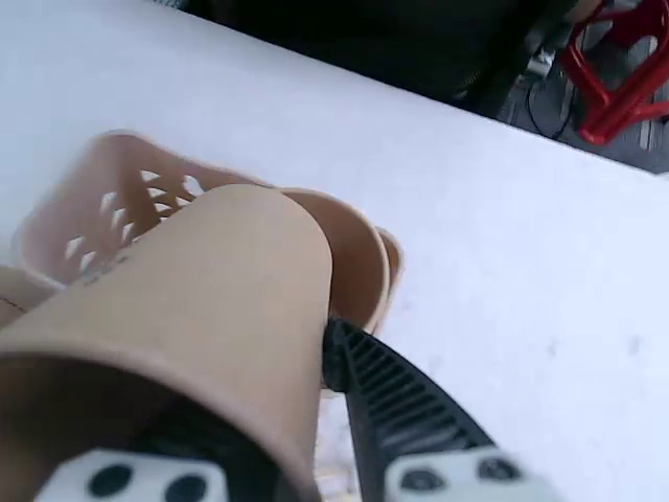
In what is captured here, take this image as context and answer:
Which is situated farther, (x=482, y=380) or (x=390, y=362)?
(x=482, y=380)

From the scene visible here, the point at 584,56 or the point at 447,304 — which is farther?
the point at 584,56

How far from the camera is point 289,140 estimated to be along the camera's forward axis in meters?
0.399

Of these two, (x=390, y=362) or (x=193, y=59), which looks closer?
(x=390, y=362)

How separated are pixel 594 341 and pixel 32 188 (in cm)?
44.5

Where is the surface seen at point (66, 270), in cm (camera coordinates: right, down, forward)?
(-12.9, 0.9, 21.9)

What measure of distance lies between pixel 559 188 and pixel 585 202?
0.082ft

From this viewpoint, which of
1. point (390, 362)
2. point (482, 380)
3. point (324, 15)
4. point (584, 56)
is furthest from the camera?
point (584, 56)

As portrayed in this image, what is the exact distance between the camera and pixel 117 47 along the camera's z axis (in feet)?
1.353

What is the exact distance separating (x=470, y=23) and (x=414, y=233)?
31.9 centimetres

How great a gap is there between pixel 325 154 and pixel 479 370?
21.2cm

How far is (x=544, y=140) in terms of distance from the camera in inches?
16.91

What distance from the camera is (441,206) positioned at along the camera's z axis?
394 millimetres

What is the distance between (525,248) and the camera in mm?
389

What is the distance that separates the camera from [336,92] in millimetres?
422

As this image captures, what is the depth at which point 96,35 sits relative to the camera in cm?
41.5

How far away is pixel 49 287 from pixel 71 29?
323 millimetres

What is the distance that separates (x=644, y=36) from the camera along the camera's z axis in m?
1.329

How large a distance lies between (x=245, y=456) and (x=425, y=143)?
0.367 m

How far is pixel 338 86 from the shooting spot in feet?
1.394

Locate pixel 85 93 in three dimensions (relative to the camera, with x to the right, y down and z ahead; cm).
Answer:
(-21.5, -13.1, 39.3)

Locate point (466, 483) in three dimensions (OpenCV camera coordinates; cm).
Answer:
(1.9, 3.6, 7.4)

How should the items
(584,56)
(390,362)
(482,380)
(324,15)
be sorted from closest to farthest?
(390,362) < (482,380) < (324,15) < (584,56)
